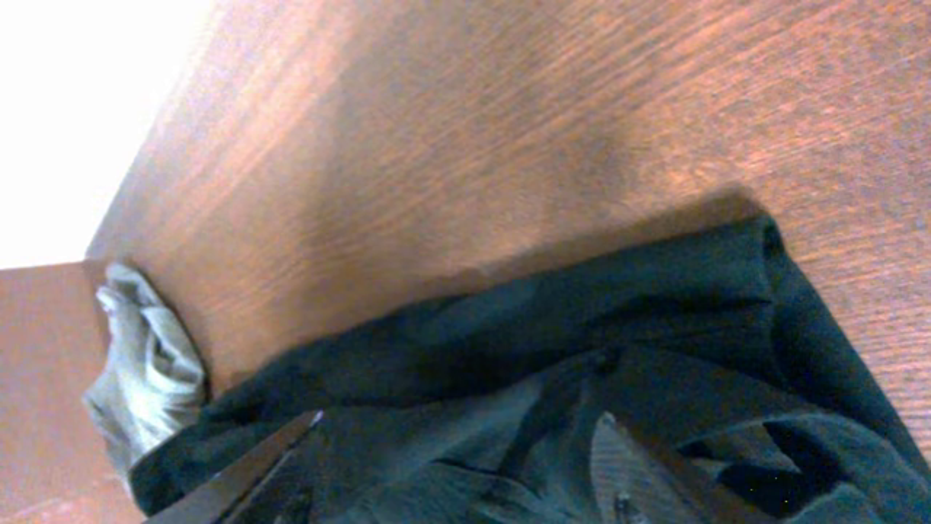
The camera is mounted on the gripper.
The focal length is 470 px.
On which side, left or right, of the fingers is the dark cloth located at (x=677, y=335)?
right

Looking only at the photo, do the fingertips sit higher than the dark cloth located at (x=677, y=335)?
no

